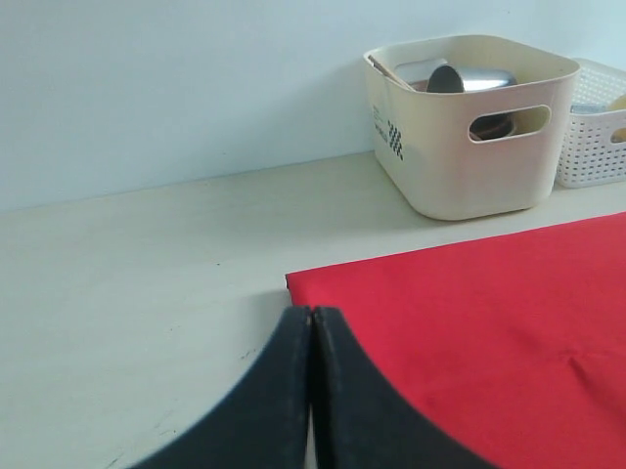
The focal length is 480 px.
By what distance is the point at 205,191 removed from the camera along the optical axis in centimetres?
65.0

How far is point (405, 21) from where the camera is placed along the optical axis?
0.626 m

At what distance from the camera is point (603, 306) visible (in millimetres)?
376

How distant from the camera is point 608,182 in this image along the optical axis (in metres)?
0.553

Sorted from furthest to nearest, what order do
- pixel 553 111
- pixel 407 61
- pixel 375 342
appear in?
pixel 407 61, pixel 553 111, pixel 375 342

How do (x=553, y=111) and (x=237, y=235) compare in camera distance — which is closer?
(x=553, y=111)

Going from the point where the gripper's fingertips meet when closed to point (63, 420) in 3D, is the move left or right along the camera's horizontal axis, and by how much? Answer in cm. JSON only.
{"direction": "left", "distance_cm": 17.9}

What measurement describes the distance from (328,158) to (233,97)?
0.160m

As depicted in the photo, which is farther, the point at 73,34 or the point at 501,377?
the point at 73,34

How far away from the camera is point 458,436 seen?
29.2cm

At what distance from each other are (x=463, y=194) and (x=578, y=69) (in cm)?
15.5

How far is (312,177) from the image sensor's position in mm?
652

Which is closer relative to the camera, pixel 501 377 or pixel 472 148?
pixel 501 377

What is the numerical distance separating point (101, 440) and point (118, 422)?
0.015 meters

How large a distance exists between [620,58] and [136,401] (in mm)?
773

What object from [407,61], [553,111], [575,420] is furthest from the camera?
[407,61]

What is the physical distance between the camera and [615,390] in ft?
1.013

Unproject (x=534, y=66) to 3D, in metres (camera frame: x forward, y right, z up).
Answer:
(0.543, 0.250, 0.163)

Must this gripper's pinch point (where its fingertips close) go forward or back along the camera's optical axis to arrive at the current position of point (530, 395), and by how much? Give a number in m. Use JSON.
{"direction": "forward", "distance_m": 0.193}

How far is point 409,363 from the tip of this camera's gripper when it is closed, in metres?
0.245

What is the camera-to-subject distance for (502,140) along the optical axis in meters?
0.466

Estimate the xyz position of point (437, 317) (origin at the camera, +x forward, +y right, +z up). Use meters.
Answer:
(0.380, 0.100, -0.082)

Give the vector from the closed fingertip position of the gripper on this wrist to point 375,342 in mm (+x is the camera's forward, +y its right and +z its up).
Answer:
(242, 46, -65)

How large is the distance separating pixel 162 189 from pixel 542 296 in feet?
1.615

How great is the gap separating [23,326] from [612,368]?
47.7 cm

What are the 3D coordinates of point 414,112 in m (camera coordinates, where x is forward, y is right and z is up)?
(0.476, 0.102, 0.099)

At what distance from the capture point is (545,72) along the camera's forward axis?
20.66 inches
